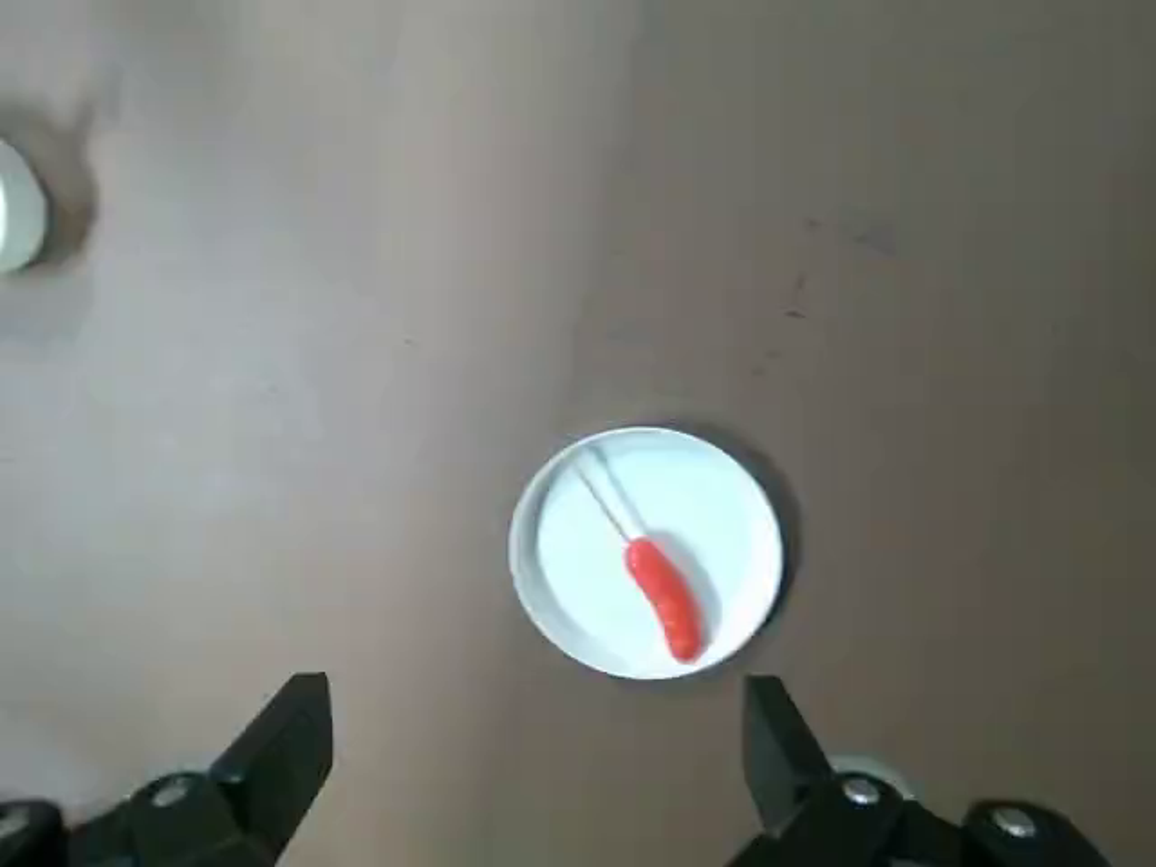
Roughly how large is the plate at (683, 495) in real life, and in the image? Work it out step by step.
Physical size ≈ 18.5 cm
Edge pixels: (510, 553), (781, 553)
Size in pixels = 781 − 510 = 271 px
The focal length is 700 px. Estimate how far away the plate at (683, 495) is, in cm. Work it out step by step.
Depth = focal length × physical size ÷ size in pixels = 700 × 18.5 ÷ 271 = 47.8 cm
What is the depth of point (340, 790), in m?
0.571
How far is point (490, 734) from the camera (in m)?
0.542
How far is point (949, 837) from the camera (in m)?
0.094
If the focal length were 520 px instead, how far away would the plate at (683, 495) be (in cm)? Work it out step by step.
Depth = focal length × physical size ÷ size in pixels = 520 × 18.5 ÷ 271 = 35.5 cm
